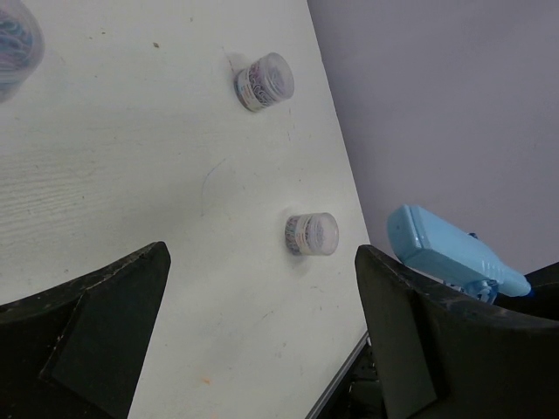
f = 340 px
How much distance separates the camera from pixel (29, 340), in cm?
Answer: Close to 6.7cm.
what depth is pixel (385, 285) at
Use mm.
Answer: Roughly 110mm.
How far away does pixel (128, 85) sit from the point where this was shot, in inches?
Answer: It's roughly 12.5in from the lens.
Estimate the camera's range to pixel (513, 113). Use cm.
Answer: 56.2cm from the camera.
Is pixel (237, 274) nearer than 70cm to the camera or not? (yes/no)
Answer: yes
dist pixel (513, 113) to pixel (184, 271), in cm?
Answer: 57.9cm
